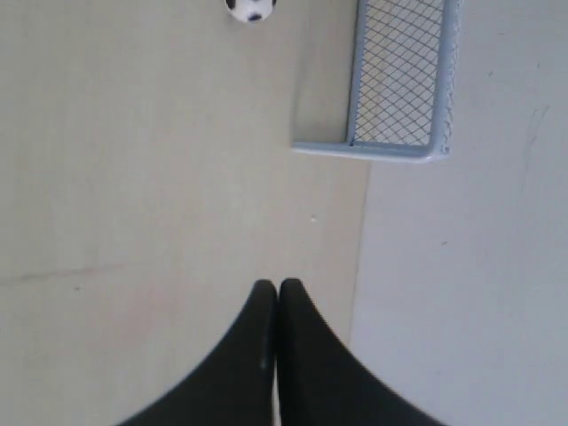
Find the goal and give the pixel.
column 373, row 149

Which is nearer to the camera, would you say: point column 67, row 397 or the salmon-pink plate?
The camera can't see the salmon-pink plate from here.

how far between point column 111, row 178 and point column 202, row 381
8.1 inches

